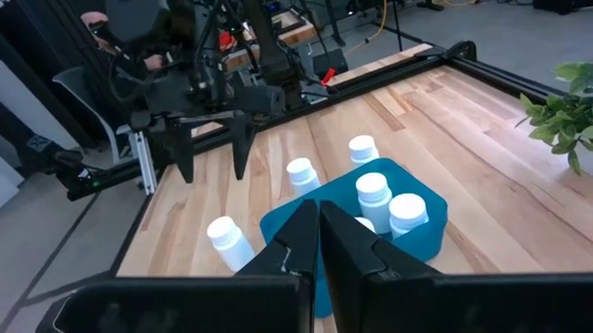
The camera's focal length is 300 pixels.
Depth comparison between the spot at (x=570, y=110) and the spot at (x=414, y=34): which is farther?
The spot at (x=414, y=34).
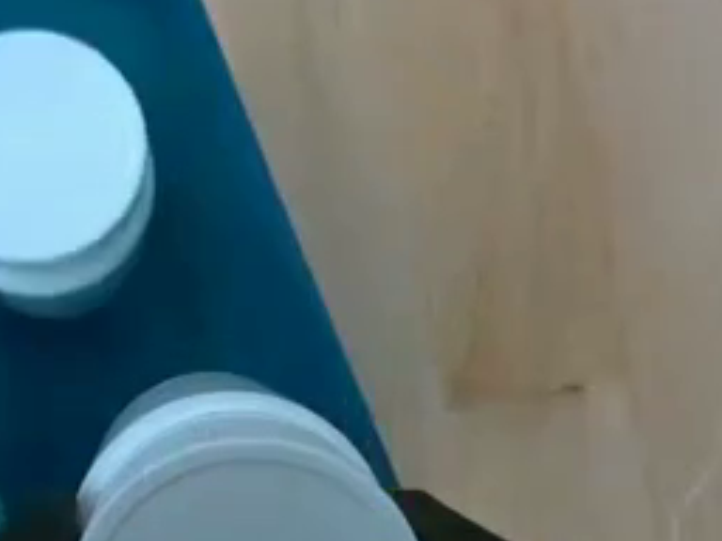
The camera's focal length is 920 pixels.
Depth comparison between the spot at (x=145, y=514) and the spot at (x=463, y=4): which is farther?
The spot at (x=463, y=4).
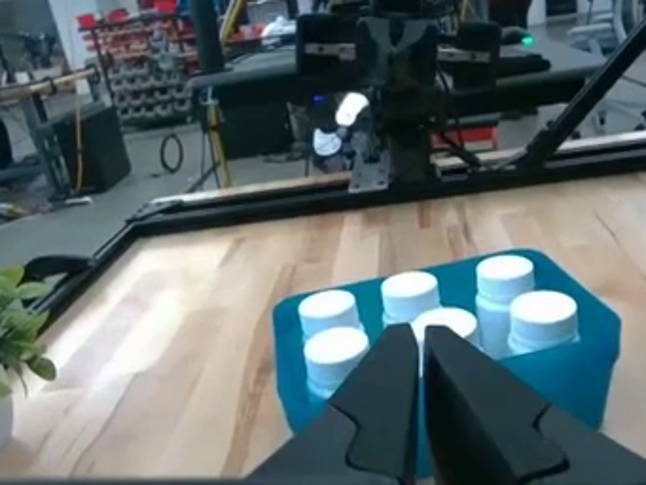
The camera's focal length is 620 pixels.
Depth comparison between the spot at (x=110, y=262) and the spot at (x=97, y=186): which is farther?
The spot at (x=97, y=186).
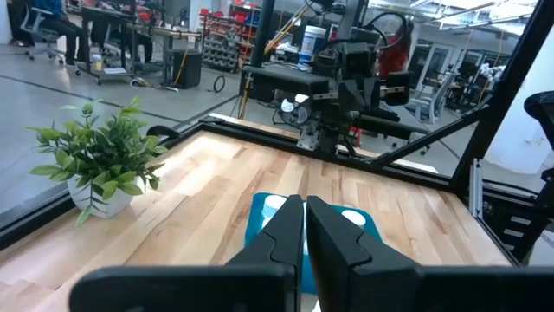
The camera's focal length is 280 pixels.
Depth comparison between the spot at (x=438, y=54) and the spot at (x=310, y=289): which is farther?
The spot at (x=438, y=54).
